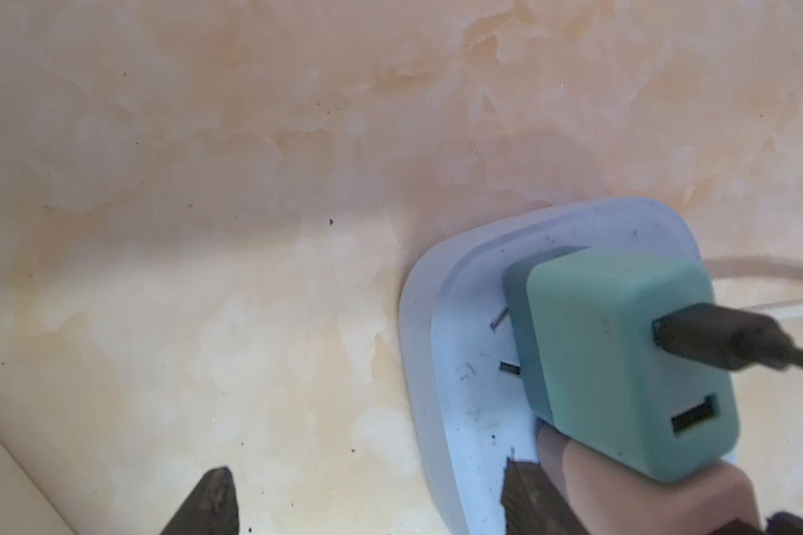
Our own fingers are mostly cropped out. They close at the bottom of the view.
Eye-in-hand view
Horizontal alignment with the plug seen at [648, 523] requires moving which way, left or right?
right
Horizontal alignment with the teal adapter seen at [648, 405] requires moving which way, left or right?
right
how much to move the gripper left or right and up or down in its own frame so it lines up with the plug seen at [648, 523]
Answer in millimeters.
right: 61 mm / down: 24 mm
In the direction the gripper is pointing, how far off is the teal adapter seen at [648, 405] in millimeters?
~23 mm
